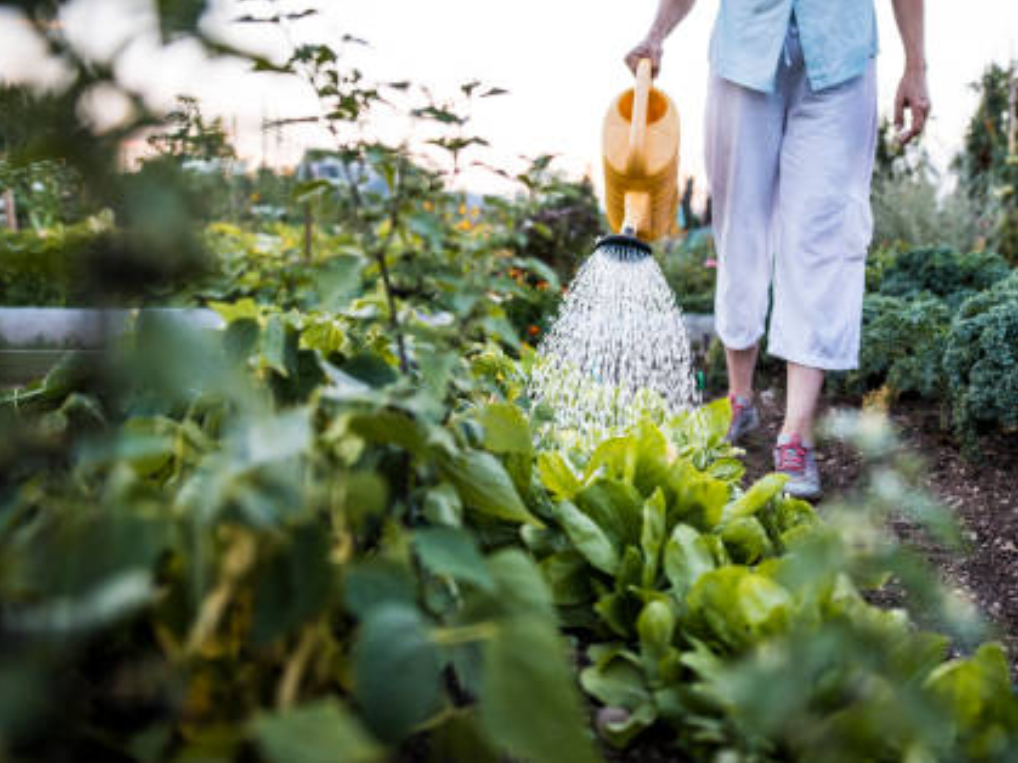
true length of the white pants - 71 centimeters.
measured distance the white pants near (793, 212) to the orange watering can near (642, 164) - 35 centimeters.
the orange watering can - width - 16 centimeters.
